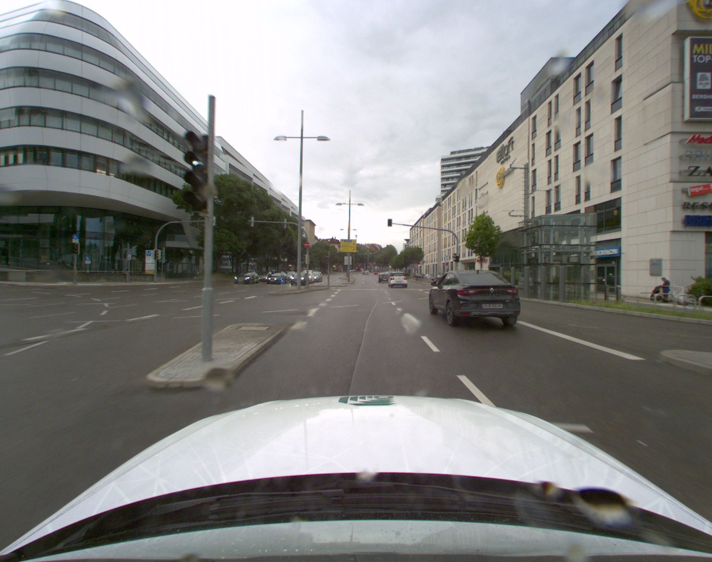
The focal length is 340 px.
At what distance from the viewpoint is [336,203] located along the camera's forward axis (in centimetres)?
5341

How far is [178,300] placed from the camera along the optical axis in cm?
1816

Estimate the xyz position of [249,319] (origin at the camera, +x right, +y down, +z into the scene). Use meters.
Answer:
(-3.58, 1.27, 11.39)

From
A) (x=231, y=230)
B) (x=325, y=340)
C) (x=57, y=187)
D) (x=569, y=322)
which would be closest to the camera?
(x=325, y=340)

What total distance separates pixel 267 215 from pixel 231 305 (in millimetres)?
36815

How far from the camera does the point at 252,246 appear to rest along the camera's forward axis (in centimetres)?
6215

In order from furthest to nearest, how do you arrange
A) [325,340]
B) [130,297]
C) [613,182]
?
[613,182]
[130,297]
[325,340]

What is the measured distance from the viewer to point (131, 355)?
6746mm

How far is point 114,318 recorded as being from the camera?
39.1ft

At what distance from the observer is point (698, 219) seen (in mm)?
21068

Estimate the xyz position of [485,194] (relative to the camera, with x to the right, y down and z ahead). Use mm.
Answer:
(22373, -14759, 57270)

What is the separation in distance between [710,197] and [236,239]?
4816 cm

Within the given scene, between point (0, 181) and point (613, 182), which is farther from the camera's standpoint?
point (0, 181)

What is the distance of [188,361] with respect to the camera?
575 centimetres

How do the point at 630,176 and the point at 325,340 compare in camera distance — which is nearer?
the point at 325,340

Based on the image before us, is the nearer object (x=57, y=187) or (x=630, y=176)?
(x=630, y=176)

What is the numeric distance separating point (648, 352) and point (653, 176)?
24.2m

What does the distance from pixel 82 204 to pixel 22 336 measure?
4191 cm

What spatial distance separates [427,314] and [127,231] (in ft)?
193

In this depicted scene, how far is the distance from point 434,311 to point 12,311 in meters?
16.0

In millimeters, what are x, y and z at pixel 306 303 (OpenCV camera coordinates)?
(-2409, 1068, 16452)

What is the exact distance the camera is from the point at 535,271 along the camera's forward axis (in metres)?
19.6

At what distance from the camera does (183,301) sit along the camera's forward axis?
17853mm
